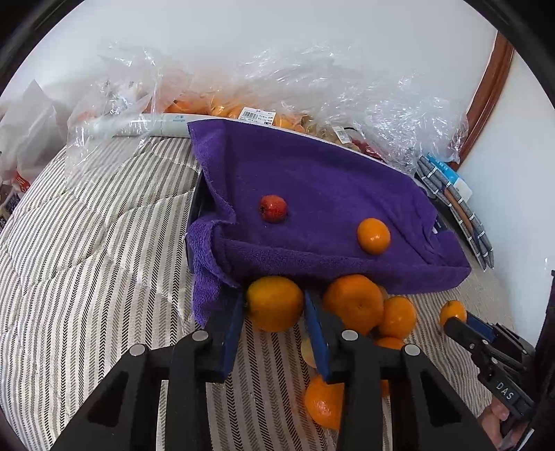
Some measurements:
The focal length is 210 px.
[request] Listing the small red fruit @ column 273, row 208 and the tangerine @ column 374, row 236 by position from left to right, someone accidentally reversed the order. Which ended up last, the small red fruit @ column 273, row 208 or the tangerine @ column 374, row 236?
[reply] The small red fruit.
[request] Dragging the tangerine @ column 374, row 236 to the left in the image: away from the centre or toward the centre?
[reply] Toward the centre.
